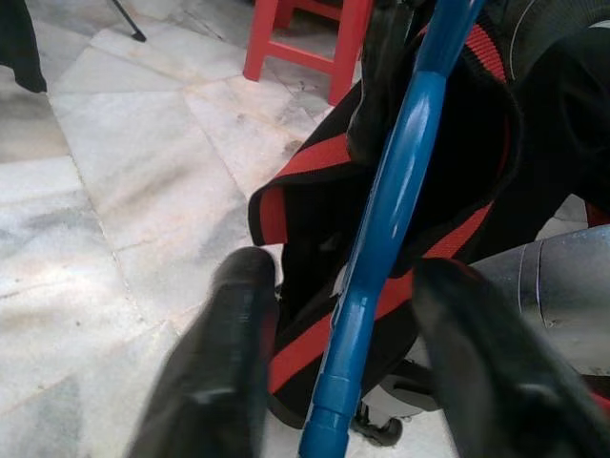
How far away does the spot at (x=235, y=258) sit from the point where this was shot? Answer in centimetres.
9.3 centimetres.
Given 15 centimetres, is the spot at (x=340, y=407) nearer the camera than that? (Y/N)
Y.
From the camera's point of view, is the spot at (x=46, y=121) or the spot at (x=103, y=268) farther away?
The spot at (x=46, y=121).
